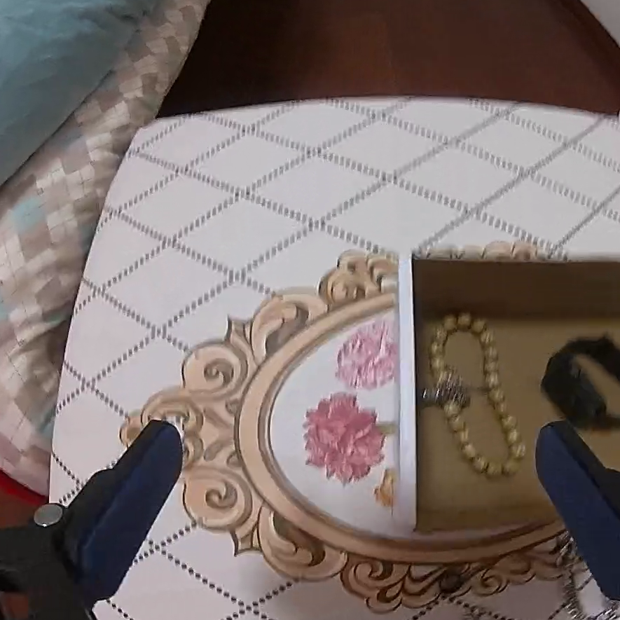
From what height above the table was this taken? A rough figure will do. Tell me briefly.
The camera is at 9 in.

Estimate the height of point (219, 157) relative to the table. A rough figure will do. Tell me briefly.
Its height is 0 in.

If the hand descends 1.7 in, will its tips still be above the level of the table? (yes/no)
yes

